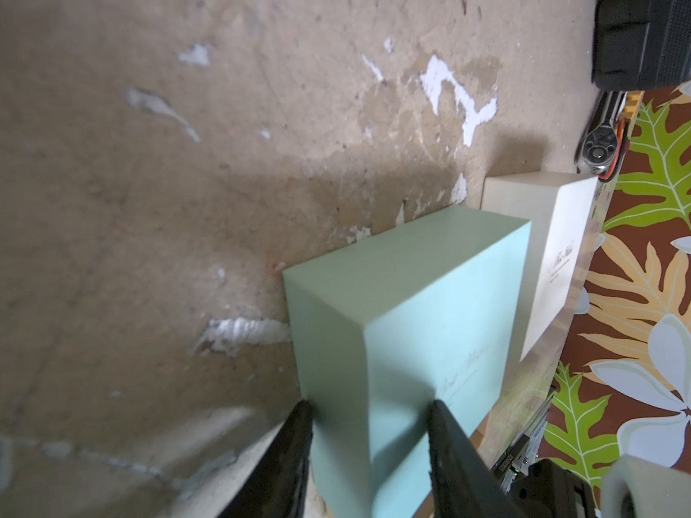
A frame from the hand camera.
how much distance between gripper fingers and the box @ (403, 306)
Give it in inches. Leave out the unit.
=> 1.9
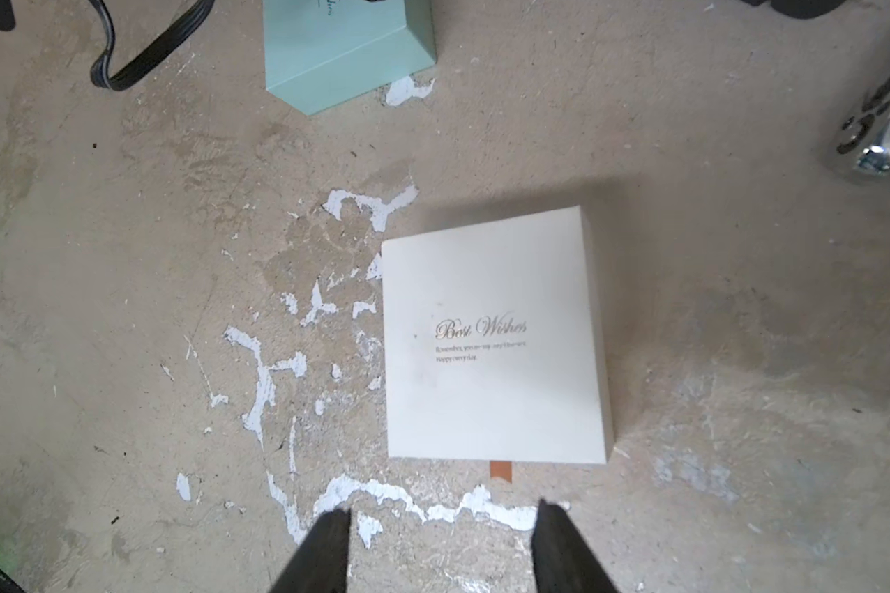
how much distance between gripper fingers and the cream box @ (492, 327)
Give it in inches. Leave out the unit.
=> 4.1
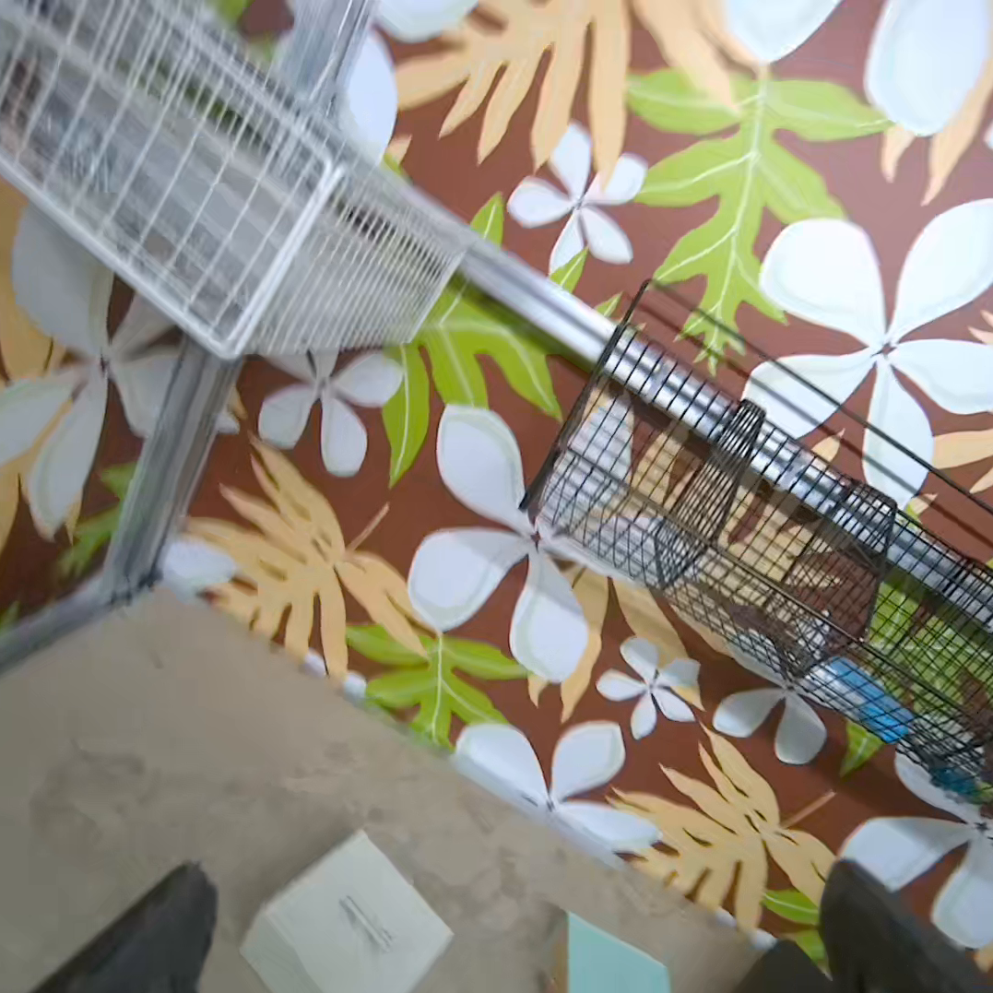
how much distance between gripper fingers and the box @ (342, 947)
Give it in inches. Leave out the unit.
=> 13.1
